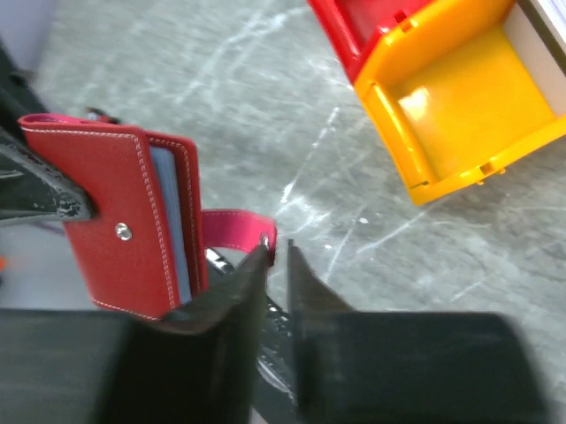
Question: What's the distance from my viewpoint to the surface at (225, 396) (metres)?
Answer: About 0.081 m.

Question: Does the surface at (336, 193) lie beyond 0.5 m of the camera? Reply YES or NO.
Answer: NO.

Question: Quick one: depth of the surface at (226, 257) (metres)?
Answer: About 0.416 m.

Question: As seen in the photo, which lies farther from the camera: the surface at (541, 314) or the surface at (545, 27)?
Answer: The surface at (541, 314).

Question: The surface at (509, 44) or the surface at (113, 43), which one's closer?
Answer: The surface at (509, 44).

